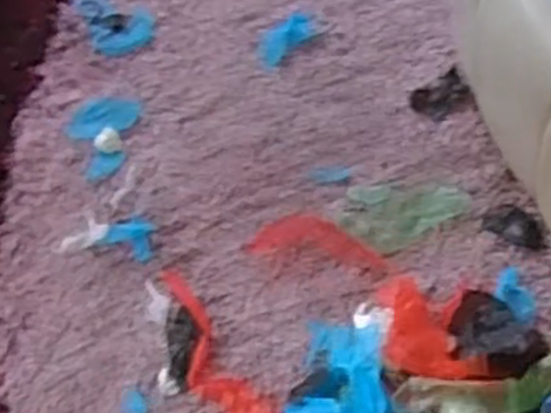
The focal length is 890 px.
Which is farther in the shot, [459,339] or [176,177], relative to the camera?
[176,177]

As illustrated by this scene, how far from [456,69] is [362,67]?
15.4cm

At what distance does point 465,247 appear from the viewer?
4.131 feet

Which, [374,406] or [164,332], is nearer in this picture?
[374,406]

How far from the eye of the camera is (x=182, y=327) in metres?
1.286

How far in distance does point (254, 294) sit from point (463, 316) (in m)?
0.304

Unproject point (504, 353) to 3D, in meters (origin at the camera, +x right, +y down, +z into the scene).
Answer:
(0.303, 0.195, 1.153)

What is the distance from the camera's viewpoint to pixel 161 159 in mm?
1424

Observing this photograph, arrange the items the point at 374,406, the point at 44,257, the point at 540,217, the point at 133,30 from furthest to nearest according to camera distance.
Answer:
the point at 133,30
the point at 44,257
the point at 540,217
the point at 374,406

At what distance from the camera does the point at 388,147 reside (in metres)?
1.350

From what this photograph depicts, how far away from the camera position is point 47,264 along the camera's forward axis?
4.508 ft

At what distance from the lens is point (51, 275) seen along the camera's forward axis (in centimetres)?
136.6

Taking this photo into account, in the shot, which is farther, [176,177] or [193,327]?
[176,177]

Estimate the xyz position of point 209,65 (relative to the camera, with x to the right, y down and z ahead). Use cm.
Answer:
(-10.8, -23.3, 148.4)

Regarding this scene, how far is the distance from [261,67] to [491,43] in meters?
0.454

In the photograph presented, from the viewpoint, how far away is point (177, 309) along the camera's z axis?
4.227 feet

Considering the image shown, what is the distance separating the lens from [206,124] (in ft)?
4.712

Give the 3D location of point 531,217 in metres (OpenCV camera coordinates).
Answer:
(0.368, 0.016, 1.255)

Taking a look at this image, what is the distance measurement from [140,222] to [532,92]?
0.628m

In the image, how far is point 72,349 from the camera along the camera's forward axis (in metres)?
1.325

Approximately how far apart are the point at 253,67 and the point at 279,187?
228 millimetres

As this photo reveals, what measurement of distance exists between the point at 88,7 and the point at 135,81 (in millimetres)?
182

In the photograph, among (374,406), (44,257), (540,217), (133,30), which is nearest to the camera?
(374,406)
